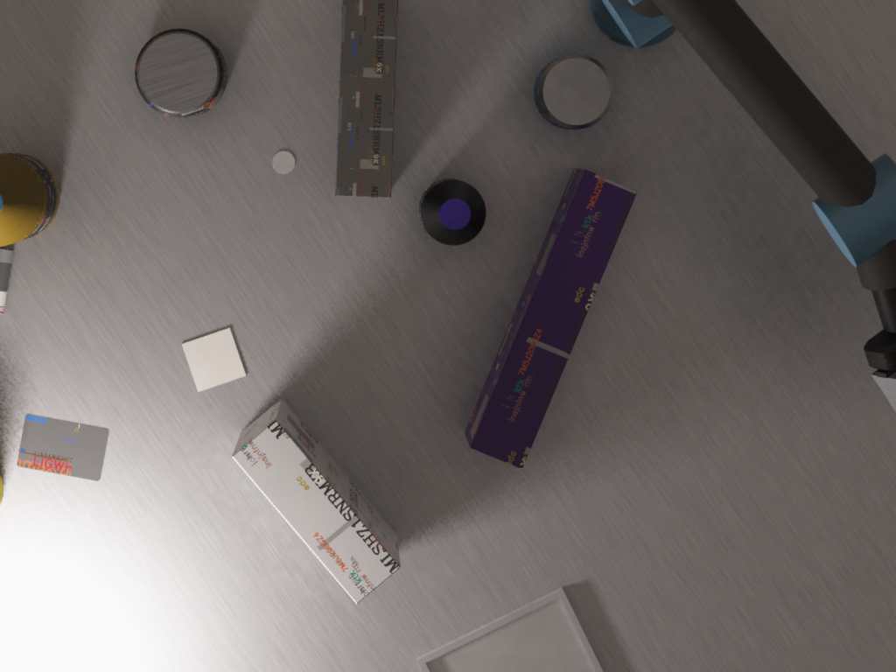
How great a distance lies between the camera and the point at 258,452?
3.50 m

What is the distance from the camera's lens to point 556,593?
3775mm

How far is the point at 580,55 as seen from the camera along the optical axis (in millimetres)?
3657

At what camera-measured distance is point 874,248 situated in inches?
136.33

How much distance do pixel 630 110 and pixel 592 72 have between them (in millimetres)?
125

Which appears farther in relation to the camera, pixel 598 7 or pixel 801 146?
pixel 598 7

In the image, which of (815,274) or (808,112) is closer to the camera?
(808,112)

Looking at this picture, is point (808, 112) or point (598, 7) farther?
point (598, 7)

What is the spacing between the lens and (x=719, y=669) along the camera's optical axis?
3.80 m

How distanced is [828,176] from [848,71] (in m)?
0.36

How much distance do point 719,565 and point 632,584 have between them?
91mm

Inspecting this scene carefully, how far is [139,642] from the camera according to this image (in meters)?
3.79

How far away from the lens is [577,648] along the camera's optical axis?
3794 mm

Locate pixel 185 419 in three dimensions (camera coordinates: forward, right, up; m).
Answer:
(3.774, -0.266, -0.085)

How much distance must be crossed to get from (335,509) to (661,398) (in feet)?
1.45

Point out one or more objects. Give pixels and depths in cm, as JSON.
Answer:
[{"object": "can", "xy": [573, 92], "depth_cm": 365.6}, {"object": "tile", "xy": [213, 360], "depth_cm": 376.8}]

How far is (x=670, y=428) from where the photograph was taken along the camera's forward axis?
378.7 centimetres

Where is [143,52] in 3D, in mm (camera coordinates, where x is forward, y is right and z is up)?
(3608, -296, 275)
